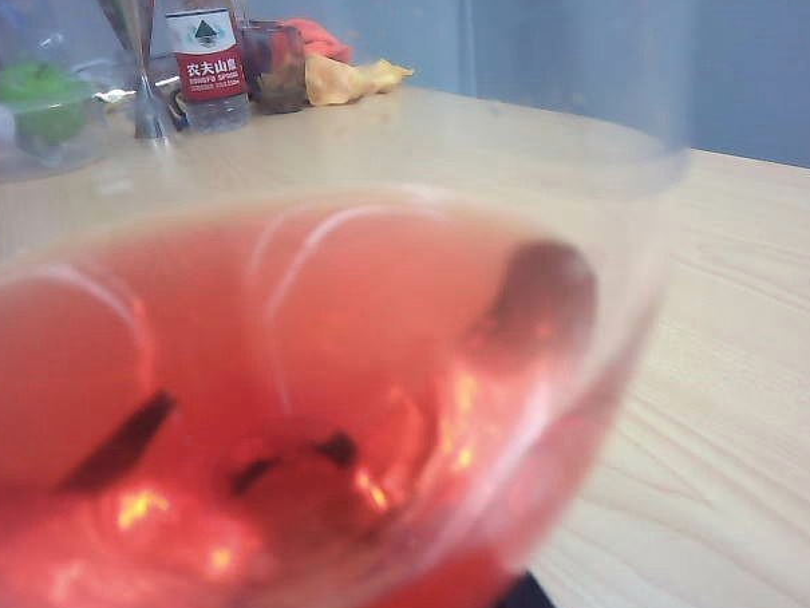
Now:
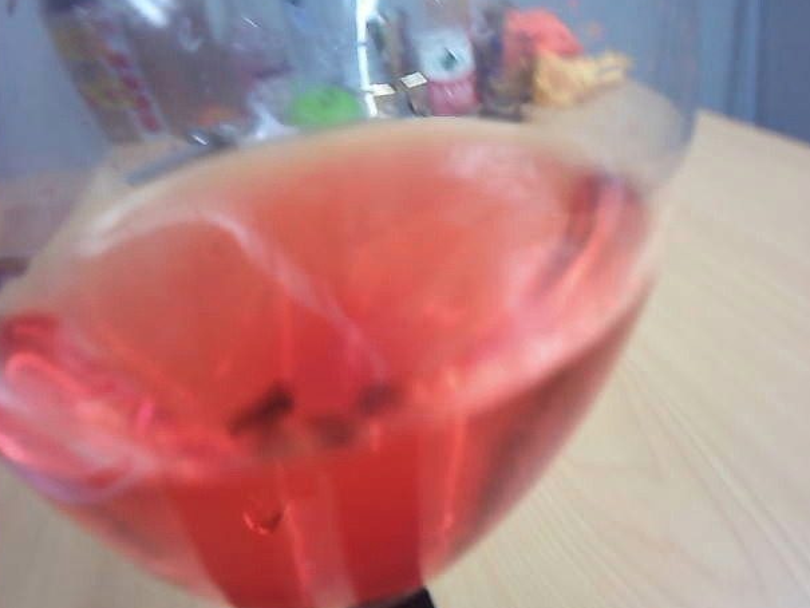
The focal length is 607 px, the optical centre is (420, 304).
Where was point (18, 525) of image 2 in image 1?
out of view
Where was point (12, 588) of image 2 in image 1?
out of view
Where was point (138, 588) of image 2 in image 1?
out of view
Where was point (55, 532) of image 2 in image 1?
out of view
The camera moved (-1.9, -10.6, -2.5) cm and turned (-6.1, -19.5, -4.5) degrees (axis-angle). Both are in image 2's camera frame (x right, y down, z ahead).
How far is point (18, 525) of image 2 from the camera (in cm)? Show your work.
Same point in image 1: out of view, so can't triangulate
Depth ≈ 38.3 cm
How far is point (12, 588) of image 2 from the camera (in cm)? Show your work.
Same point in image 1: out of view, so can't triangulate
Depth ≈ 34.1 cm
